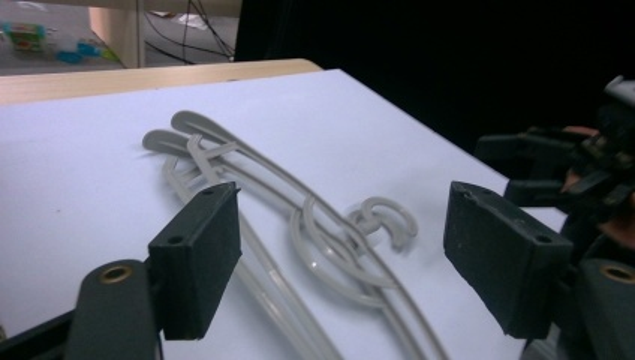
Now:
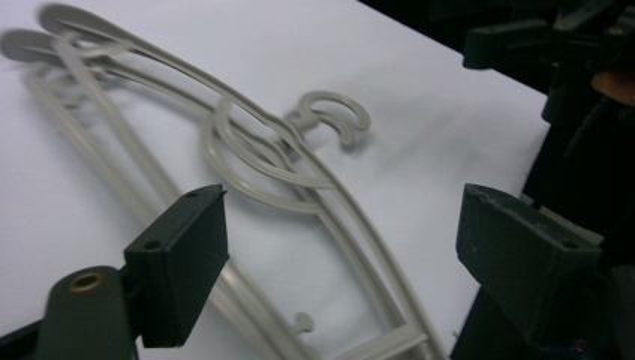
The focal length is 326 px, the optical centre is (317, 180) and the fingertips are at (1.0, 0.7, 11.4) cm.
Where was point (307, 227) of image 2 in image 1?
[372, 318]
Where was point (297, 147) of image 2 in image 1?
[363, 245]
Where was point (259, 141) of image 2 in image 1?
[335, 239]
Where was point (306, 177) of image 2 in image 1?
[374, 277]
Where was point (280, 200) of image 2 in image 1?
[351, 292]
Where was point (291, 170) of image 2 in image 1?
[359, 267]
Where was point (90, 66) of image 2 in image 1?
[212, 164]
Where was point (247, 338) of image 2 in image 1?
out of view
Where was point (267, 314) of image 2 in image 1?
out of view
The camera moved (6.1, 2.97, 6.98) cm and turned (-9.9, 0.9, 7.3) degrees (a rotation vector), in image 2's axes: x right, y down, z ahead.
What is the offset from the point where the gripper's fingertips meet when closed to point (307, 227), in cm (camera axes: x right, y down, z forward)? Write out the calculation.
Match in image 1: (372, 318)
Lens distortion: small
Corrected for the turn = (372, 318) rotated by (9.9, -0.9, -7.3) degrees = (377, 248)
Disparity in x = 377 − 307 = 70 px
Pixels from centre = 377 − 317 = 60 px
Depth = (focal length × move right − pixels from centre × move ahead) / disparity = (326 × 6.1 − 60 × 6.98) / 70 = (1988.6 − 418.8) / 70 = 1569.8 / 70 = 22.4 cm
Right of the camera = (x − centre x) × depth / focal length = (307 − 317) × 22.4 / 326 = -0.7 cm
Down from the camera = (y − centre y) × depth / focal length = (227 − 180) × 22.4 / 326 = 3.2 cm
Offset = (right, down, depth) − fingertips = (-0.7, 3.2, 22.4) − (1.0, 0.7, 11.4) = (-1.7, 2.5, 11.0) cm
Between the fingers? no
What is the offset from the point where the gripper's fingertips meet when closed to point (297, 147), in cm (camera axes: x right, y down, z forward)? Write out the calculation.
Match in image 1: (363, 245)
Lens distortion: small
Corrected for the turn = (363, 245) rotated by (9.9, -0.9, -7.3) degrees = (361, 182)
Disparity in x = 361 − 297 = 64 px
Pixels from centre = 361 − 317 = 44 px
Depth = (focal length × move right − pixels from centre × move ahead) / disparity = (326 × 6.1 − 44 × 6.98) / 64 = (1988.6 − 307.12) / 64 = 1681.48 / 64 = 26.3 cm
Right of the camera = (x − centre x) × depth / focal length = (297 − 317) × 26.3 / 326 = -1.6 cm
Down from the camera = (y − centre y) × depth / focal length = (147 − 180) × 26.3 / 326 = -2.7 cm
Offset = (right, down, depth) − fingertips = (-1.6, -2.7, 26.3) − (1.0, 0.7, 11.4) = (-2.6, -3.4, 14.9) cm
Between the fingers? no
